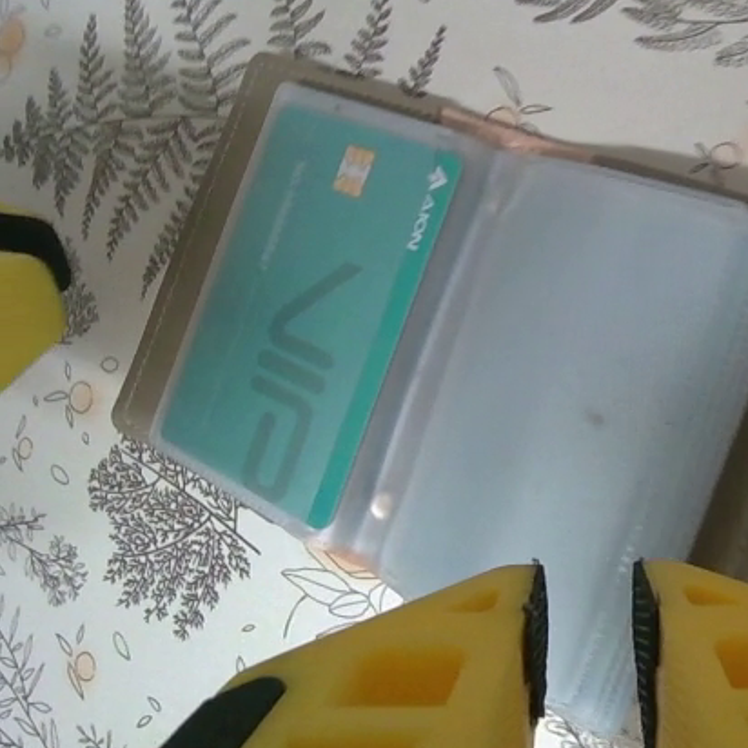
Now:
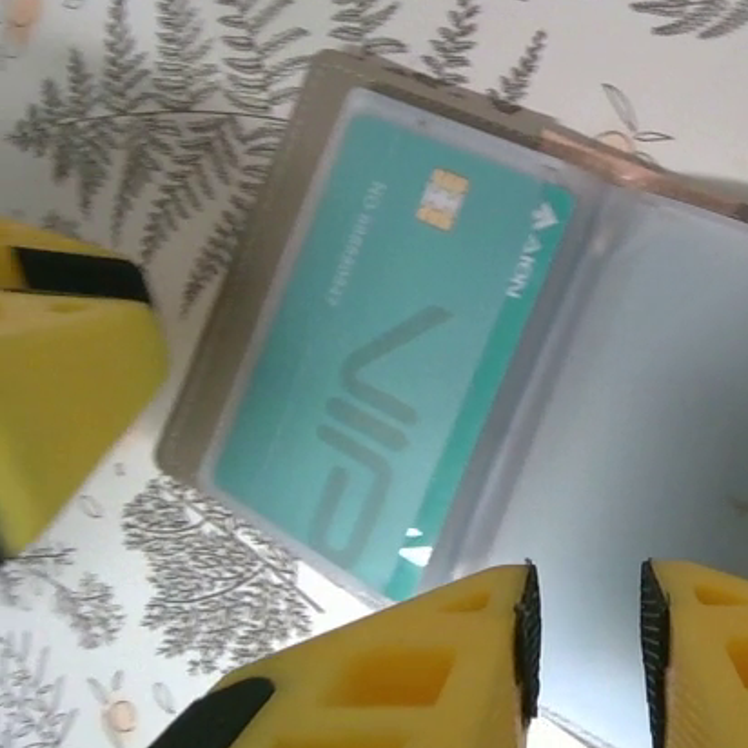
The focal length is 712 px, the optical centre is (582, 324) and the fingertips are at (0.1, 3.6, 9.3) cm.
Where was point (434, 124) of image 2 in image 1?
[348, 108]
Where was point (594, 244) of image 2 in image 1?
[487, 204]
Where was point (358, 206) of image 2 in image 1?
[285, 183]
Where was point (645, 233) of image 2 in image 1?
[525, 188]
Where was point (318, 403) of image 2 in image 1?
[251, 357]
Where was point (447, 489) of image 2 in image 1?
[359, 422]
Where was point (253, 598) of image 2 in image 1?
[201, 546]
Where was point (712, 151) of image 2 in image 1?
[585, 117]
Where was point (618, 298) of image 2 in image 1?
[502, 245]
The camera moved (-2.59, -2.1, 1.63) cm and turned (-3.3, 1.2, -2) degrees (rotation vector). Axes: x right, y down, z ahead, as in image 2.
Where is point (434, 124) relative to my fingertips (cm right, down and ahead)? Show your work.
Same point in image 1: (348, 108)
Lens distortion: small
Without the rotation = (348, 108) rotated by (3.3, -1.2, 2) degrees = (335, 52)
Disparity in x = 335 - 434 = -99 px
Pixels from centre = 335 - 582 = -247 px
Depth = (focal length * move right - pixels from centre * move ahead) / disparity = (712 * (-2.59) - (-247) * 1.63) / (-99) = (-1844.08 - (-402.61)) / (-99) = -1441.47 / (-99) = 14.6 cm
Right of the camera = (x - centre x) * depth / focal length = (434 - 582) * 14.6 / 712 = -3.0 cm
Down from the camera = (y - centre y) * depth / focal length = (124 - 324) * 14.6 / 712 = -4.1 cm
Offset = (right, down, depth) - fingertips = (-3.0, -4.1, 14.6) - (0.1, 3.6, 9.3) = (-3.1, -7.7, 5.3) cm
Between the fingers? no
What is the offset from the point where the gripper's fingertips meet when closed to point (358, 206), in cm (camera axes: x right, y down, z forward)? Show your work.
Same point in image 1: (285, 183)
Lens distortion: small
Without the rotation = (285, 183) rotated by (3.3, -1.2, 2) degrees = (269, 128)
Disparity in x = 269 - 358 = -89 px
Pixels from centre = 269 - 582 = -313 px
Depth = (focal length * move right - pixels from centre * move ahead) / disparity = (712 * (-2.59) - (-313) * 1.63) / (-89) = (-1844.08 - (-510.19)) / (-89) = -1333.89 / (-89) = 15.0 cm
Right of the camera = (x - centre x) * depth / focal length = (358 - 582) * 15.0 / 712 = -4.7 cm
Down from the camera = (y - centre y) * depth / focal length = (206 - 324) * 15.0 / 712 = -2.5 cm
Offset = (right, down, depth) - fingertips = (-4.7, -2.5, 15.0) - (0.1, 3.6, 9.3) = (-4.8, -6.1, 5.7) cm
Between the fingers? no
